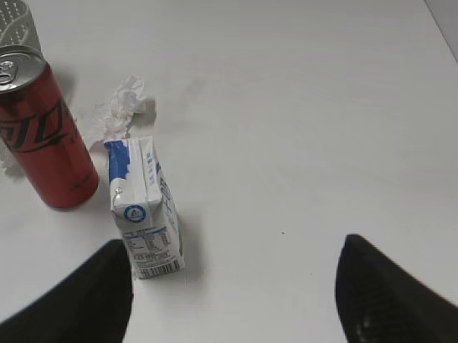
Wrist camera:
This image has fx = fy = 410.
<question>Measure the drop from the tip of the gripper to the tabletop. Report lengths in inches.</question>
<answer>7.7</answer>
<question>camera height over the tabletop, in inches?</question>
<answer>12.0</answer>
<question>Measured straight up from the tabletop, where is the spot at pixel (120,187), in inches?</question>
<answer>3.9</answer>
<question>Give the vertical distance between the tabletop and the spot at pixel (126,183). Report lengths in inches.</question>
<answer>3.9</answer>
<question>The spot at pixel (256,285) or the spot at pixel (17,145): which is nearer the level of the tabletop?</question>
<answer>spot at pixel (256,285)</answer>
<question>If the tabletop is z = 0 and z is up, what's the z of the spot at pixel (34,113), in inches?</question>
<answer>4.4</answer>
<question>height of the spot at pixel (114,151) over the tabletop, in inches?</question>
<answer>4.0</answer>
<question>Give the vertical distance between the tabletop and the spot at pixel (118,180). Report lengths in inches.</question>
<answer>4.0</answer>
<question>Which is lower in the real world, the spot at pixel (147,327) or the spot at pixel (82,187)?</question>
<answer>spot at pixel (147,327)</answer>
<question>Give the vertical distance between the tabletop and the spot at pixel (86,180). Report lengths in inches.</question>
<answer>1.0</answer>
